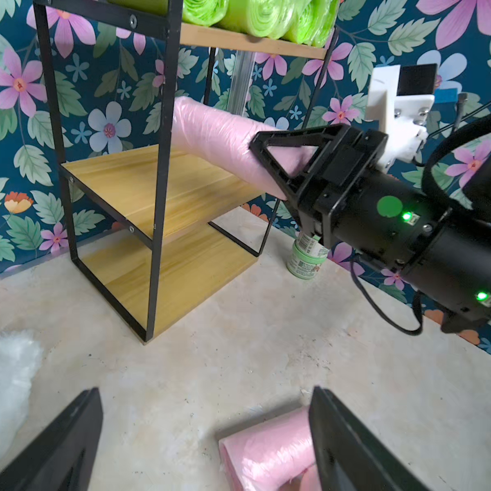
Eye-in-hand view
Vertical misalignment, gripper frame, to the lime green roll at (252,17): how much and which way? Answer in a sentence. The vertical component of the lime green roll at (252,17)'s offset from the gripper axis, in the wrist image, is 14.5 centimeters up.
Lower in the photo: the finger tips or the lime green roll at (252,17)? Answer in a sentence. The finger tips are lower in the photo.
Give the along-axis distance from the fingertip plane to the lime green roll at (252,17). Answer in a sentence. Measured along the approach axis, the fingertips are short of the lime green roll at (252,17) by 22.5 centimeters.
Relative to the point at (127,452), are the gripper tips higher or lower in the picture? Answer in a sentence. In the picture, the gripper tips appear higher than the point at (127,452).
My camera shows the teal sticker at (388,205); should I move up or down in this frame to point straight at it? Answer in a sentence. To be aimed dead at the teal sticker at (388,205), I should move in my camera view up.
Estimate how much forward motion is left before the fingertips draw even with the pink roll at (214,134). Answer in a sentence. The axial distance from the jaws to the pink roll at (214,134) is 19.5 centimeters.
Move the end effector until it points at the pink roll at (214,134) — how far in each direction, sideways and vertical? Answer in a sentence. Getting the TCP in line with the pink roll at (214,134) takes 0.3 centimeters right and 6.3 centimeters up.
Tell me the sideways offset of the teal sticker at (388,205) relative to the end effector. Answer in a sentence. The horizontal offset in the image from the tool tip to the teal sticker at (388,205) is 11.0 centimeters right.
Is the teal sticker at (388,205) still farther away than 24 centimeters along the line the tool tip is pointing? No.
